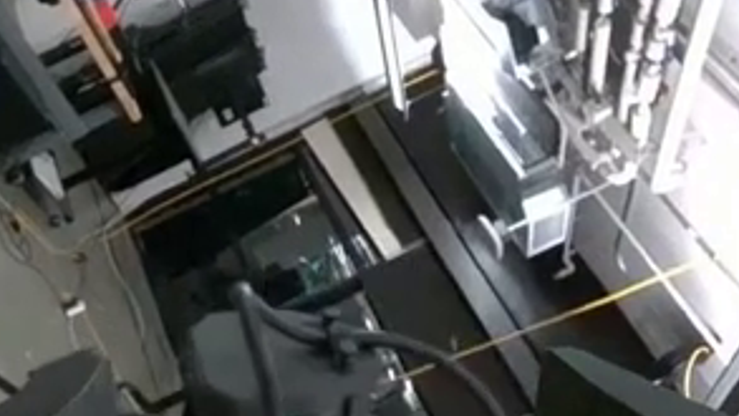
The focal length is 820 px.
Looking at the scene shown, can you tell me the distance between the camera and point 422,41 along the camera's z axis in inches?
199.84

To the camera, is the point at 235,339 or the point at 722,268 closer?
the point at 235,339

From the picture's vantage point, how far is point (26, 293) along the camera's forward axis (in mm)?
3415

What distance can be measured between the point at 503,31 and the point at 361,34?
0.820 meters

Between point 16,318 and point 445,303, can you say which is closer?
point 16,318

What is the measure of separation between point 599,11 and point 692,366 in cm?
203.6

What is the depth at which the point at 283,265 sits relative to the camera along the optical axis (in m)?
4.812

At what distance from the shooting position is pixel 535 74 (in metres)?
4.634

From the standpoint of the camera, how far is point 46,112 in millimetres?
3288

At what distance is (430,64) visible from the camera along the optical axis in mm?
5162

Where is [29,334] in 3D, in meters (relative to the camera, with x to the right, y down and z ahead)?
(-1.422, 0.526, 3.228)

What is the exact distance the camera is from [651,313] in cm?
490.9

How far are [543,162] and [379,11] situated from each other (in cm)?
128.2

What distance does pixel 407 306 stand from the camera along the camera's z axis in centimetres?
485.0

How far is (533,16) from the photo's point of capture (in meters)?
4.597

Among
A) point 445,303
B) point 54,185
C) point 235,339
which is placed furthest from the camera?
point 445,303

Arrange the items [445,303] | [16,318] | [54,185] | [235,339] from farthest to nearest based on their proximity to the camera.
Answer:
[445,303] → [54,185] → [16,318] → [235,339]

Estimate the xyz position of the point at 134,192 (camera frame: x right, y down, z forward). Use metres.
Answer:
(-1.401, -0.090, 4.731)

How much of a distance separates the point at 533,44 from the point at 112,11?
7.443ft

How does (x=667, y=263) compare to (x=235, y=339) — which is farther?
(x=667, y=263)

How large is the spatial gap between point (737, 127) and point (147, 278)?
3.157m

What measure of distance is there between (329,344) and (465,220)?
15.525ft

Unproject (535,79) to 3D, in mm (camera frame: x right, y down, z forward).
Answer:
(878, -692, 4652)
